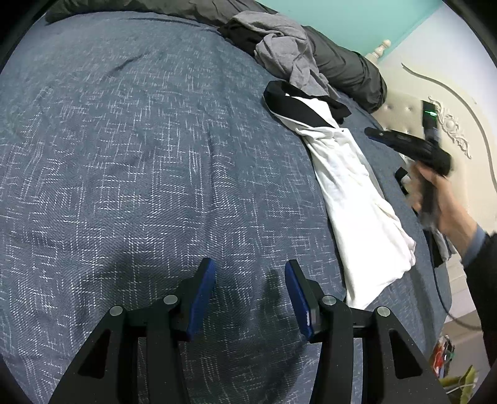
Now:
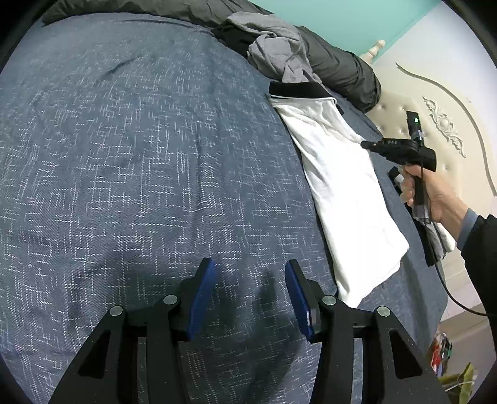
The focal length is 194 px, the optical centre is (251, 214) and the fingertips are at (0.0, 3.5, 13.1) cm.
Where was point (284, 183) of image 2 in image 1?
[296, 184]
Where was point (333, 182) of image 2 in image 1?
[344, 184]
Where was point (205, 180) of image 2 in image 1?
[219, 180]
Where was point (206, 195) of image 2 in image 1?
[220, 196]
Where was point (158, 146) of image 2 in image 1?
[169, 144]
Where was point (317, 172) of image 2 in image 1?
[328, 173]
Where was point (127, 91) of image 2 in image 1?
[135, 87]
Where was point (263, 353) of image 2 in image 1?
[277, 356]
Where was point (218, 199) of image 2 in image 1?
[232, 200]
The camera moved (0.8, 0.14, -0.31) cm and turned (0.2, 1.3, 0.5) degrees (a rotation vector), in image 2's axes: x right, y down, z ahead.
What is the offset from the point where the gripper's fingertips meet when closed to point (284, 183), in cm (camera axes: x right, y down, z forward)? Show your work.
Same point in image 1: (296, 184)
Lens distortion: small
Without the rotation = (296, 184) rotated by (-0.2, -1.3, -0.5) degrees = (291, 184)
Parallax in x = 291 - 284 = 7 px, too small to triangulate
Depth ≈ 21.2 cm
Right of the camera = (x - centre x) · depth / focal length = (284 - 251) · 21.2 / 194 = 3.6 cm
Down from the camera = (y - centre y) · depth / focal length = (183 - 214) · 21.2 / 194 = -3.4 cm
From the fingertips = (right, down, depth) - fingertips = (3.6, -3.4, 21.2) - (0.0, 3.5, 13.1) = (3.6, -6.9, 8.1) cm
Would the fingertips close on that exact spot? no
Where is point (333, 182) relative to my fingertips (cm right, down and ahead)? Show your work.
Same point in image 1: (344, 184)
Lens distortion: small
Without the rotation = (344, 184) rotated by (-0.2, -1.3, -0.5) degrees = (338, 184)
Parallax in x = 338 - 333 = 5 px, too small to triangulate
Depth ≈ 22.7 cm
Right of the camera ≈ 10.4 cm
Down from the camera ≈ -4.0 cm
From the fingertips = (right, down, depth) - fingertips = (10.4, -4.0, 22.7) - (0.0, 3.5, 13.1) = (10.4, -7.5, 9.6) cm
Would the fingertips close on that exact spot? no
